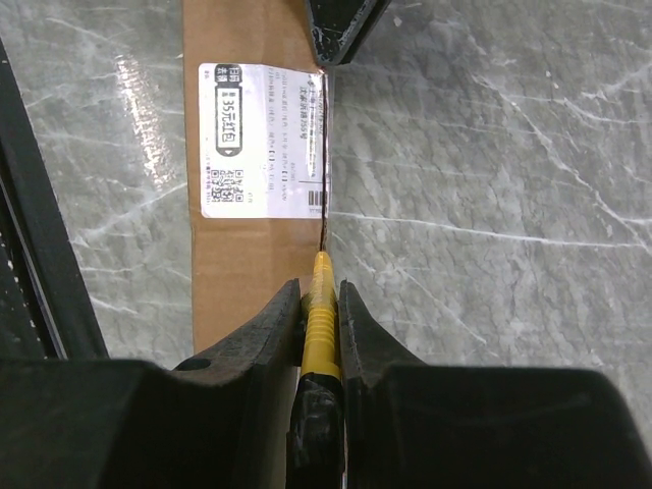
Query: What is the true 3D distance from pixel [215, 223] to pixel [429, 286] in metres? Just the number.
Result: 0.170
Query: What's the depth to pixel [495, 361] in metres? Just the number.
Result: 0.312
Query: the depth at pixel [227, 330] in metres? Just the number.
Result: 0.209
